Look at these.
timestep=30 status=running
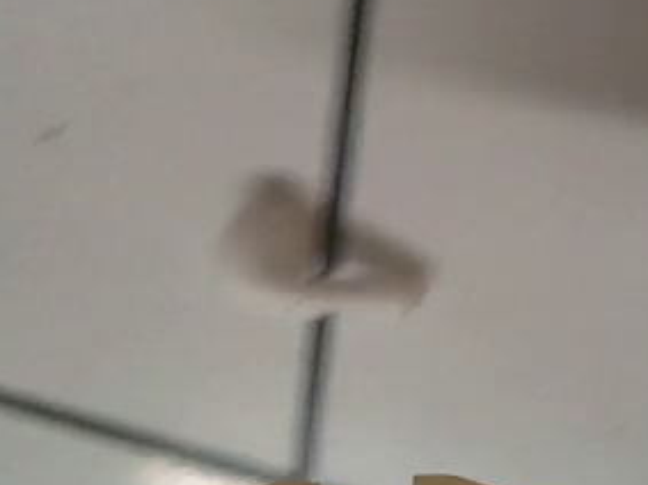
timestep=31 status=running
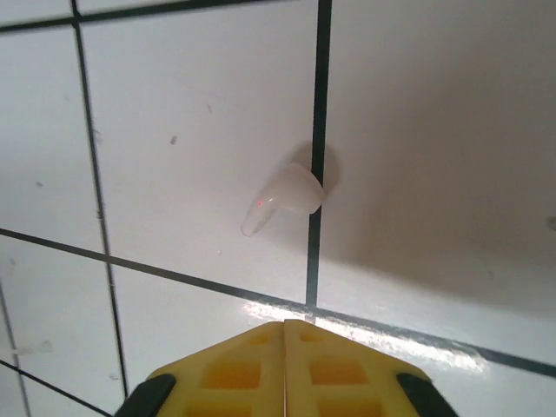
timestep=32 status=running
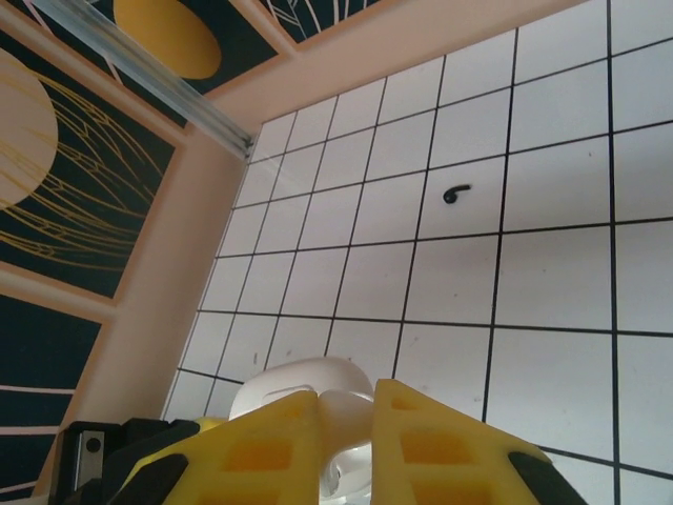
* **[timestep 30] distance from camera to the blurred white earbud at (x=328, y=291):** 15.6 cm
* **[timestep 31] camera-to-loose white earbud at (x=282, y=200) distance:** 11.4 cm
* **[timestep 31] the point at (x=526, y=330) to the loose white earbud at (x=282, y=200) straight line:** 7.9 cm
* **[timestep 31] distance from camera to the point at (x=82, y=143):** 14.7 cm
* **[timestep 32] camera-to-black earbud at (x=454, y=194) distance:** 48.4 cm
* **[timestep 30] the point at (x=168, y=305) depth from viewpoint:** 16.7 cm
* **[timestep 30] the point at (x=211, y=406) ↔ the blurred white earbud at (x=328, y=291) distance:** 3.3 cm
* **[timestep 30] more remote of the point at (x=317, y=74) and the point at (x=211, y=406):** the point at (x=211, y=406)
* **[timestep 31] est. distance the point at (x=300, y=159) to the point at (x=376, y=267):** 4.1 cm
